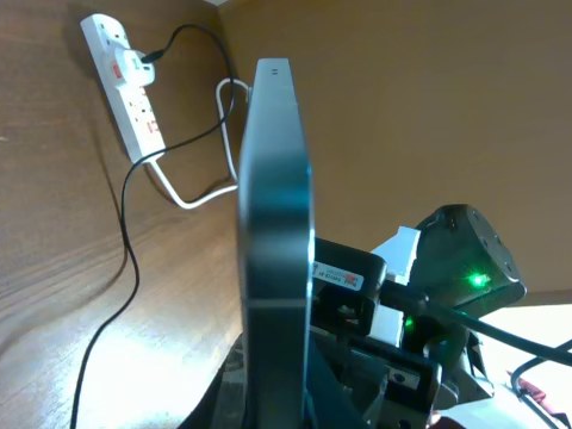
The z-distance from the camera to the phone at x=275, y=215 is 0.052 m.
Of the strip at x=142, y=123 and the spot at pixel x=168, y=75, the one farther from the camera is the spot at pixel x=168, y=75.
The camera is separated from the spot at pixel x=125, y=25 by 0.606 m.
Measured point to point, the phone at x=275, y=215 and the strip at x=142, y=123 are 0.560 m apart.
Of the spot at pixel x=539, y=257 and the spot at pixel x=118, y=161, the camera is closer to the spot at pixel x=118, y=161.
